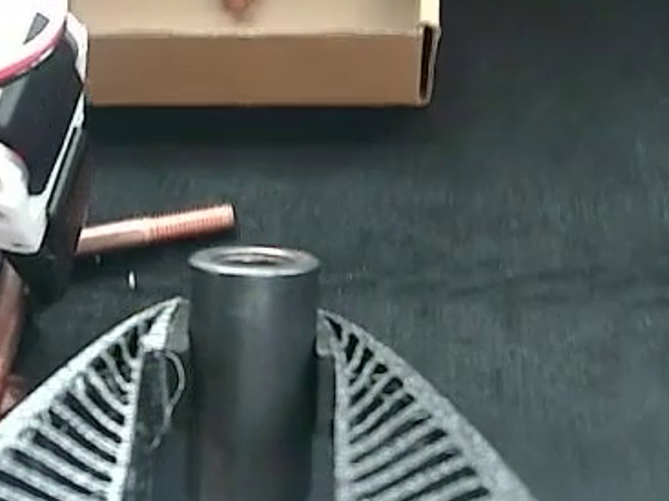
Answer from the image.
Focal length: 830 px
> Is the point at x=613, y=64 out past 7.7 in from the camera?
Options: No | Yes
Yes
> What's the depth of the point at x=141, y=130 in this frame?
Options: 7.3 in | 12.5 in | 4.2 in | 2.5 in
12.5 in
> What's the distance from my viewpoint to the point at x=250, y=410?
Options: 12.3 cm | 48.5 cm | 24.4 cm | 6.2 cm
12.3 cm
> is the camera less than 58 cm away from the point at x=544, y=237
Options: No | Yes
Yes
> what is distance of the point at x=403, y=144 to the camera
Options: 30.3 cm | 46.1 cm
30.3 cm
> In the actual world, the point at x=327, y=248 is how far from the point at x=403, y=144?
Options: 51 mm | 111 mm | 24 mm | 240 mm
51 mm
